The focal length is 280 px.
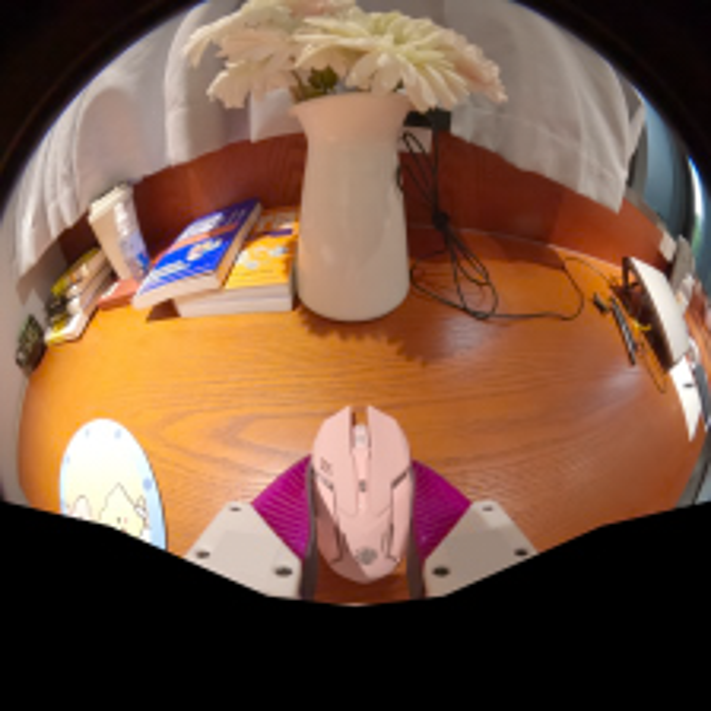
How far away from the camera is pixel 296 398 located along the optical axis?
0.231 metres

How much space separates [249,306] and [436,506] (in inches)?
10.59

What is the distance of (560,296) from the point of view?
0.330m

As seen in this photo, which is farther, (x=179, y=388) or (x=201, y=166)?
(x=201, y=166)

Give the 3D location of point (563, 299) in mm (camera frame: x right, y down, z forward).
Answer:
(313, -83, 326)

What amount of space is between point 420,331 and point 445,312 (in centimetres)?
4.6

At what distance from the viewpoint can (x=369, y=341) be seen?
0.889ft

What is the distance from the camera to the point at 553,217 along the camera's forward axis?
39.0 centimetres

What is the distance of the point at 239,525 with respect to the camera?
82 mm

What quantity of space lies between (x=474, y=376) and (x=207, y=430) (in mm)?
246

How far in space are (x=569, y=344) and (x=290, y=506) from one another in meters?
0.349

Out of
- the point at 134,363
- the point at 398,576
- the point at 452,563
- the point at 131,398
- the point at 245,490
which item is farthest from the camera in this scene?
the point at 134,363

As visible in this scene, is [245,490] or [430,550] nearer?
[430,550]

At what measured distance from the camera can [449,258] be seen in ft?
1.216

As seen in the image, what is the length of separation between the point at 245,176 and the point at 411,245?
28.6cm

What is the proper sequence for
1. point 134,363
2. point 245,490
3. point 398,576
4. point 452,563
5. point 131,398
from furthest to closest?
point 134,363 > point 131,398 > point 245,490 > point 398,576 > point 452,563

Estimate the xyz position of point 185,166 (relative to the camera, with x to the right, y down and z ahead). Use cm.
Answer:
(-27.9, -30.7, 30.4)

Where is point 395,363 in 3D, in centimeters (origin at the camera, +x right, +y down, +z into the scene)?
(3.6, 0.8, 25.4)

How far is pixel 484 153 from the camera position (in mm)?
316

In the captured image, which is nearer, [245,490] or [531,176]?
[245,490]

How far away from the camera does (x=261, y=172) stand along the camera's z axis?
1.137 feet

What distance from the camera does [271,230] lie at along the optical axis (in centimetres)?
34.4

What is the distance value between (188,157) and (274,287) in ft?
0.586
